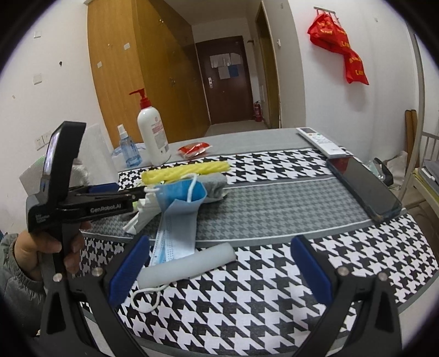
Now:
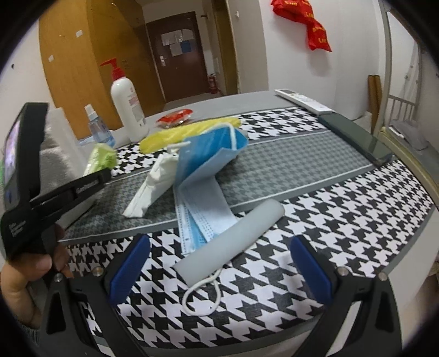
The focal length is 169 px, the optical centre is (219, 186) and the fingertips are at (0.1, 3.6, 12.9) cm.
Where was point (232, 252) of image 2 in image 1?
[178, 276]
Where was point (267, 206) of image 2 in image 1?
[219, 249]
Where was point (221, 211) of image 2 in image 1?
[187, 242]
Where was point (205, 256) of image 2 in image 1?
[157, 271]
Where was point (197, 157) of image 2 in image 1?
[171, 197]
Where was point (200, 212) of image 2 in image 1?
[171, 239]
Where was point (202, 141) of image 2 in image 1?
[172, 188]
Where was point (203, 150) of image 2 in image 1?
[176, 193]
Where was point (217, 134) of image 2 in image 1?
[182, 182]
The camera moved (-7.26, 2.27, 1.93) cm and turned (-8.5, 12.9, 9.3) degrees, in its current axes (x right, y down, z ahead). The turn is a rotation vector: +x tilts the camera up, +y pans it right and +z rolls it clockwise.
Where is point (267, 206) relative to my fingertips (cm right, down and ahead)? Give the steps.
In image 1: (219, 249)
Lens distortion: small
Corrected for the turn = (219, 249) rotated by (8.5, -12.9, -9.3) degrees = (189, 225)
Shift in x = 189 - 267 = -78 px
Pixels from centre = 189 - 219 = -30 px
Depth = (focal length * move right - pixels from centre * move ahead) / shift = (169 * (-7.26) - (-30) * 1.93) / (-78) = (-1226.94 - (-57.9)) / (-78) = -1169.04 / (-78) = 15.0 cm
Right of the camera = (x - centre x) * depth / focal length = (267 - 219) * 15.0 / 169 = 4.3 cm
Down from the camera = (y - centre y) * depth / focal length = (206 - 186) * 15.0 / 169 = 1.8 cm
From the fingertips = (right, down, depth) - fingertips = (4.3, 1.8, 15.0) - (0.1, 3.6, 12.9) = (4.2, -1.8, 2.1) cm
Between the fingers? no
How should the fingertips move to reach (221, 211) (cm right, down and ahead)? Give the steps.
In image 1: (187, 242)
Lens distortion: small
Corrected for the turn = (187, 242) rotated by (8.5, -12.9, -9.3) degrees = (155, 226)
Shift in x = 155 - 221 = -66 px
Pixels from centre = 155 - 219 = -64 px
Depth = (focal length * move right - pixels from centre * move ahead) / shift = (169 * (-7.26) - (-64) * 1.93) / (-66) = (-1226.94 - (-123.52)) / (-66) = -1103.42 / (-66) = 16.7 cm
Right of the camera = (x - centre x) * depth / focal length = (221 - 219) * 16.7 / 169 = 0.2 cm
Down from the camera = (y - centre y) * depth / focal length = (211 - 186) * 16.7 / 169 = 2.5 cm
From the fingertips = (right, down, depth) - fingertips = (0.2, 2.5, 16.7) - (0.1, 3.6, 12.9) = (0.1, -1.1, 3.8) cm
Between the fingers? no
